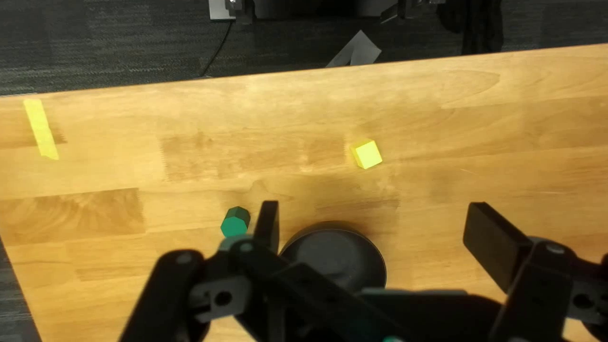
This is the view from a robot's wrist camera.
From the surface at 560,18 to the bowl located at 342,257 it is 129 centimeters.
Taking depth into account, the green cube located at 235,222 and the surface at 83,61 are 111 centimeters apart.
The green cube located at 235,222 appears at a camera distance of 51 centimeters.
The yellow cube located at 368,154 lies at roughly 50 centimeters from the camera.
